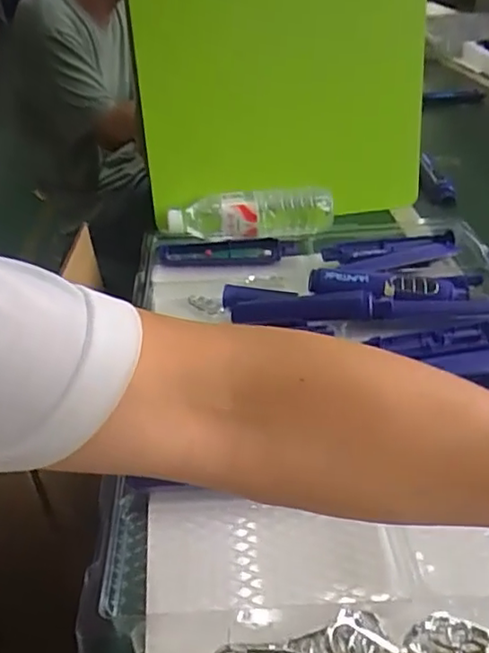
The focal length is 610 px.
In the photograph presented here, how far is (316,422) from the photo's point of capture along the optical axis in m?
0.283

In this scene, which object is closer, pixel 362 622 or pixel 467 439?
pixel 467 439

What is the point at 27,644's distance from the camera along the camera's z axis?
60.5cm

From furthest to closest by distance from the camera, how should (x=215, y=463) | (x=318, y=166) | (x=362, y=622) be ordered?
(x=318, y=166) > (x=362, y=622) > (x=215, y=463)

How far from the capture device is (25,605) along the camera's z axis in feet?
2.010

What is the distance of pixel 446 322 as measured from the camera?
0.627 m

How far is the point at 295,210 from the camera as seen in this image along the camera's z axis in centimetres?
85.2

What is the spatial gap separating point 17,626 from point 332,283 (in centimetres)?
47.6

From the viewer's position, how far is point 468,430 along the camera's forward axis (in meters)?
0.285

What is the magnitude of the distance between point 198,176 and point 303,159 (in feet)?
0.590

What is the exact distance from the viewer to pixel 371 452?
28.6 cm

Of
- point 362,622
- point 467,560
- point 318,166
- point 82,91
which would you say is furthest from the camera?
point 82,91

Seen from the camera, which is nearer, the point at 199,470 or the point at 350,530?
the point at 199,470

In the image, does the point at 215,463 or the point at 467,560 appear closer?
the point at 215,463

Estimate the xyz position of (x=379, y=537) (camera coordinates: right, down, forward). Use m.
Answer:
(0.096, 0.150, 0.432)

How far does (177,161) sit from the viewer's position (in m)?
0.934

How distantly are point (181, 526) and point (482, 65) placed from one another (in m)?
1.878

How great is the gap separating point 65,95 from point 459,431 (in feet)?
4.262

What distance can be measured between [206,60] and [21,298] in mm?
491

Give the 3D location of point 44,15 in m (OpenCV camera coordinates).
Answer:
(-0.429, -0.666, 1.306)

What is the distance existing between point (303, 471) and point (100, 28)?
4.370 ft

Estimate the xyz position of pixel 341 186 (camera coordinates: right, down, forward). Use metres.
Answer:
(0.141, -0.204, 0.892)

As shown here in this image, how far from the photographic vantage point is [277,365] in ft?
0.922
